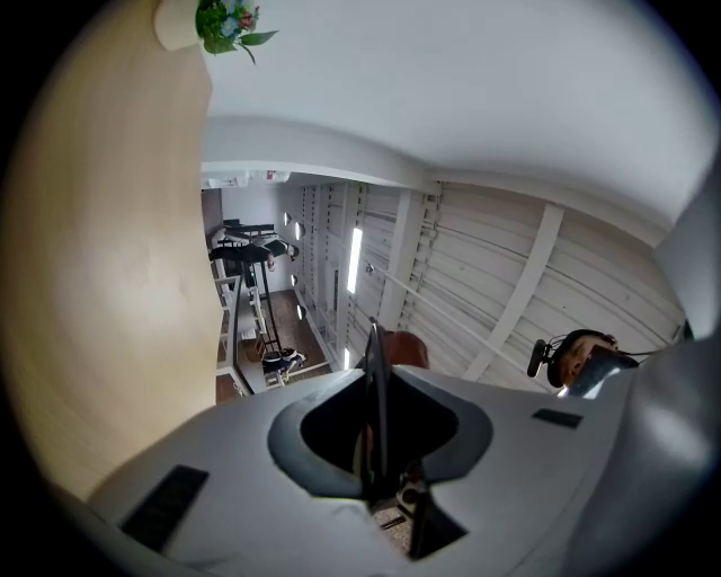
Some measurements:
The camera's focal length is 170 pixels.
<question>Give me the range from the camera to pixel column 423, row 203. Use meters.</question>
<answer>2.106 m.</answer>
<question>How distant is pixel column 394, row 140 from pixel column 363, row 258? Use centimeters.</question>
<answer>266.9 cm.</answer>
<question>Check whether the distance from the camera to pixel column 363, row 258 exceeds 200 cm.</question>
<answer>Yes.</answer>
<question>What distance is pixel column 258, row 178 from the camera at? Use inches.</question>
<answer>57.7 in.</answer>
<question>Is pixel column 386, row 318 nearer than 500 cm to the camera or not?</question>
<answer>Yes.</answer>
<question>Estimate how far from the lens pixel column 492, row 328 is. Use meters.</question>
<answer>1.699 m.</answer>
